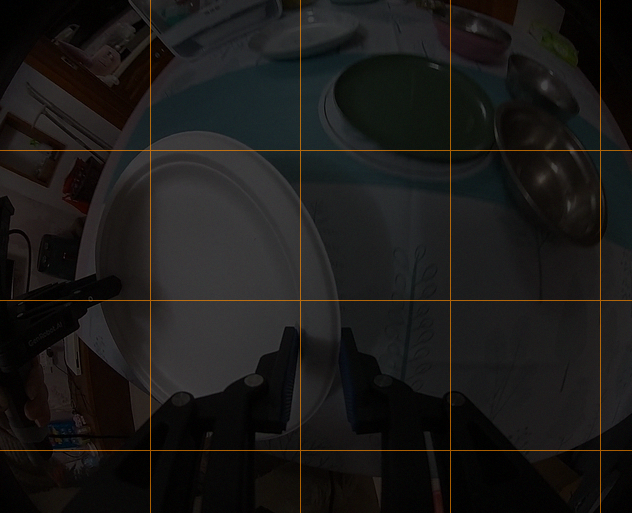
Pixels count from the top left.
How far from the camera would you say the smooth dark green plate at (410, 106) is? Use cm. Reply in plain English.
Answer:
Its depth is about 19.6 centimeters.
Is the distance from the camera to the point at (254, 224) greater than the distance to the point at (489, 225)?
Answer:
No
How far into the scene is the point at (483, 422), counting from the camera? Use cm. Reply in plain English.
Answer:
Looks like 5.1 centimeters.
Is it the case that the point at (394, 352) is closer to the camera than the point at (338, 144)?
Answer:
Yes
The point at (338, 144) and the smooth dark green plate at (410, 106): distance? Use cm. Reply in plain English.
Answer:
It comes to 9.4 centimeters.
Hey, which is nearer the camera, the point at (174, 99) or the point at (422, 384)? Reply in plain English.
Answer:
The point at (422, 384), by the look of it.
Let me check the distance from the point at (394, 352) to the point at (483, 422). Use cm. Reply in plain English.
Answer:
Estimated: 12.1 centimeters.
